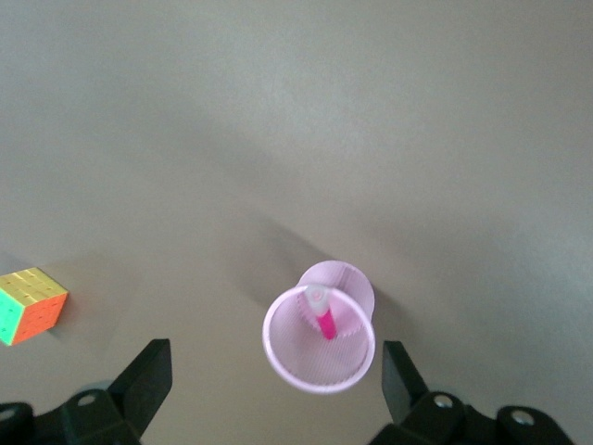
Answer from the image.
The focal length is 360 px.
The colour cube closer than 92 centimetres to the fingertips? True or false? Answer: True
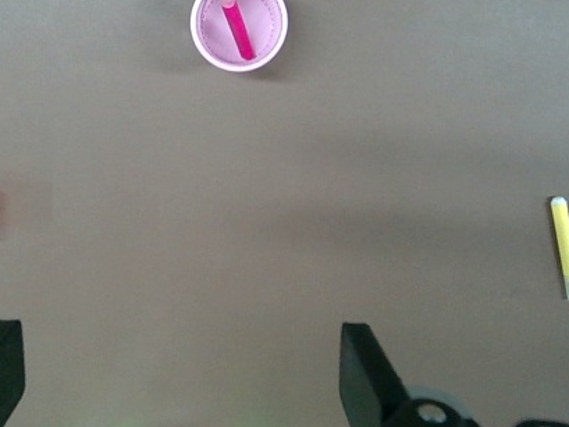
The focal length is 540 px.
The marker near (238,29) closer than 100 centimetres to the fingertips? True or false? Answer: True
